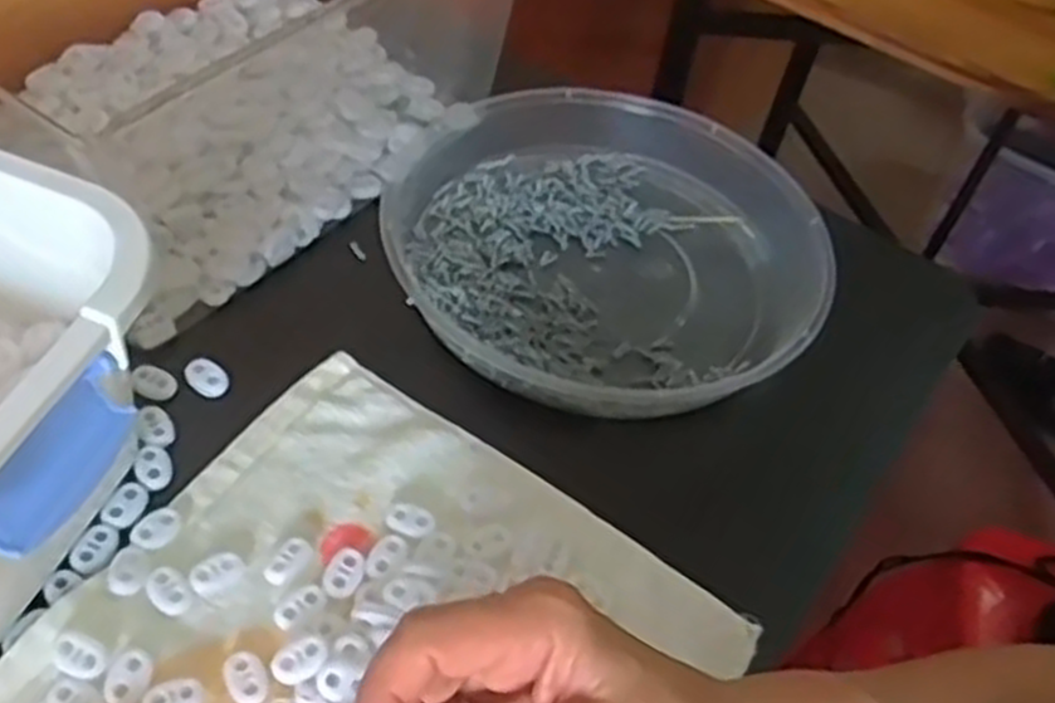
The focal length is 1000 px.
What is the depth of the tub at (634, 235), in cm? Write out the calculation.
Edge pixels: (385, 252), (835, 255)
Actual size ~ 24.3 cm
Size in the image = sqrt((835 - 385)**2 + (255 - 252)**2) = 450 px
Depth = focal length * actual size / size in the image = 1000 * 24.3 / 450 = 54.0 cm
